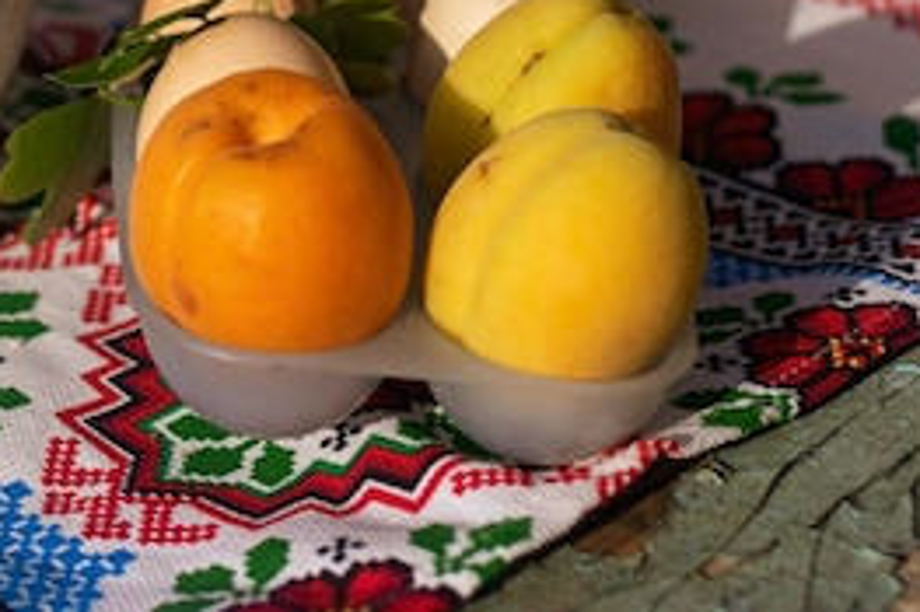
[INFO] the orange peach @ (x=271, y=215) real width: 2 in
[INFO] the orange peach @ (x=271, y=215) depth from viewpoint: 26 in
